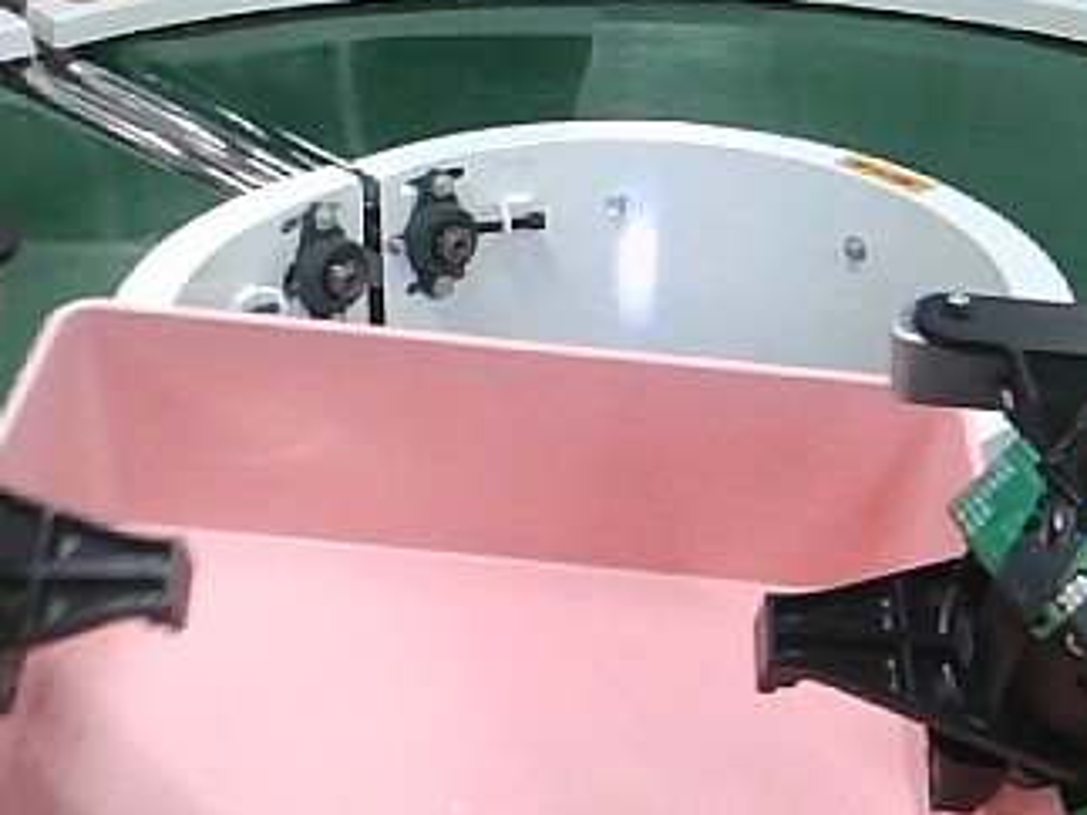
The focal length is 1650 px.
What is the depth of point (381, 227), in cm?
128.9
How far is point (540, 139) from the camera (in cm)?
134.8
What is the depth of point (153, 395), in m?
0.616
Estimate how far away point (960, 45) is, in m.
1.748
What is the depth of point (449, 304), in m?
1.355
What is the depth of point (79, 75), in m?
1.654
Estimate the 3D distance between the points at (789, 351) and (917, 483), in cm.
76.9
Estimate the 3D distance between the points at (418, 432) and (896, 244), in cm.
71.3
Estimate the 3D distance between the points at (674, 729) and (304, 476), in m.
0.169
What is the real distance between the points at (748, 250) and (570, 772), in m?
0.829
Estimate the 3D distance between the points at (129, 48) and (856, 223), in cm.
79.8
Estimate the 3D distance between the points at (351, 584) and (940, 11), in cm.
128.4
